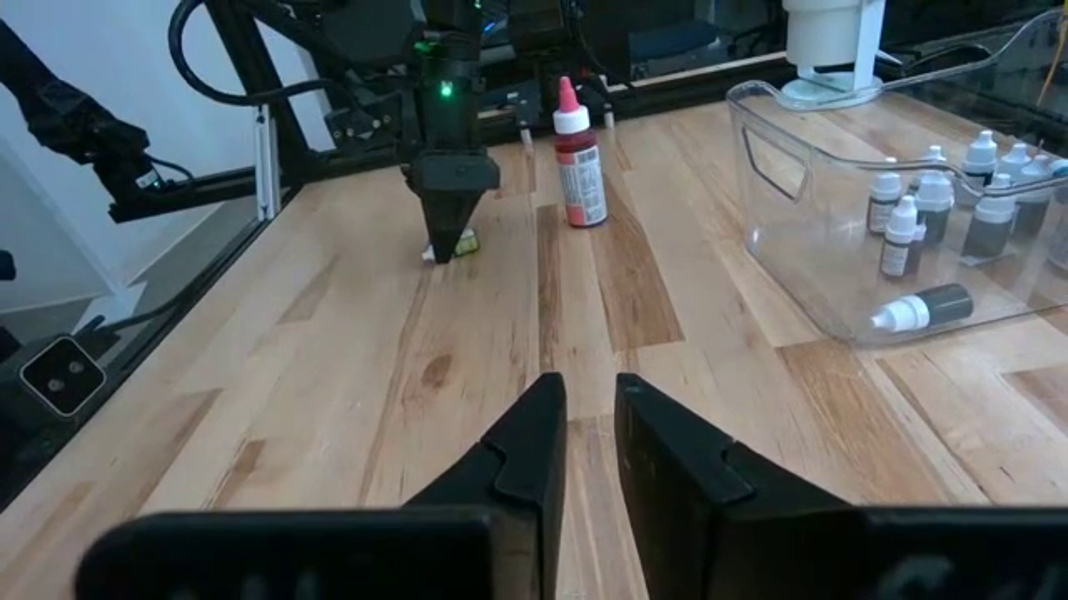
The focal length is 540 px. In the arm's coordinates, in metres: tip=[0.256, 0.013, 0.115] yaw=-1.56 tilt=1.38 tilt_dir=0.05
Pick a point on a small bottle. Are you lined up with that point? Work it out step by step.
Small bottle: pixel (576, 140)
Where the gripper would land if it went straight down: below the picture
Error right in the picture ≈ 0.011 m
Error up in the picture ≈ 0.347 m
Picture right, in the arm's axes = (cos(yaw), sin(yaw)) = (cos(-1.56), sin(-1.56)) = (0.011, -1.000)
Picture up, in the arm's axes = (-sin(yaw), cos(yaw)) = (1.000, 0.011)
Move = error right * picture right + error up * picture up = 0.011 * (0.011, -1.000) + 0.347 * (1.000, 0.011) = (0.347, -0.007) m
New position = tip + move = (0.256, 0.013) + (0.347, -0.007) = (0.603, 0.006) m
Distance to move = sqrt(0.347^2 + (-0.007)^2) = 0.347 m
Lined up (within 0.02 m)? 0.347 >= 0.02, so no
